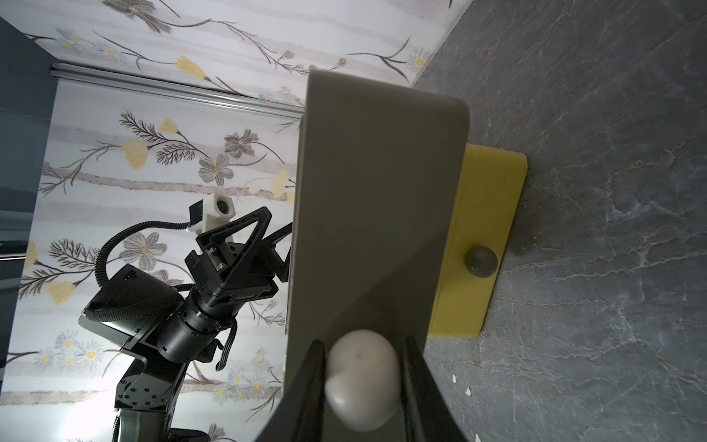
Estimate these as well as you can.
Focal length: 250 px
Question: Quick one: fingertip distance to the dark knob seen at (x=482, y=261)?
Answer: 183 millimeters

